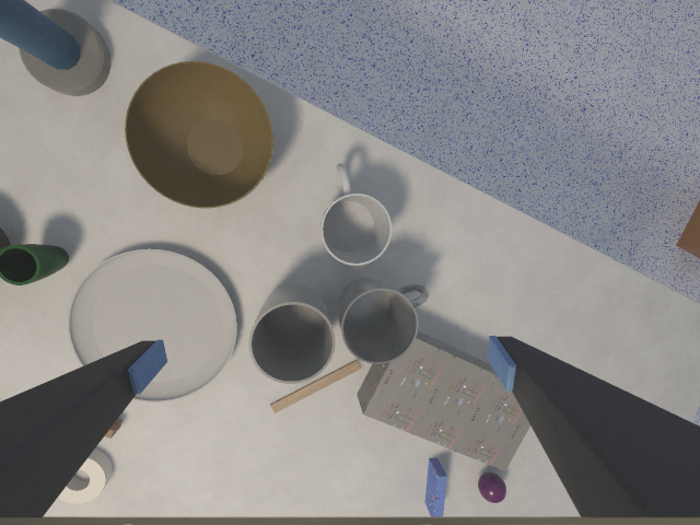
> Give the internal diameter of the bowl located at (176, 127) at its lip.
0.154 m
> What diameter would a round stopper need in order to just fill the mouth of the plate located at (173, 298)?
0.206 m
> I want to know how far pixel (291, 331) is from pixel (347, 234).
0.160 m
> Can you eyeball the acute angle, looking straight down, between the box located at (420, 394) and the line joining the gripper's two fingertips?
28°
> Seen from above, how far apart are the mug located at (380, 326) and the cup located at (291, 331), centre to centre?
0.103 m
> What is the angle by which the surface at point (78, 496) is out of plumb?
88°
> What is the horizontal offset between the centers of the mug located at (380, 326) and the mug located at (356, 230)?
0.114 m
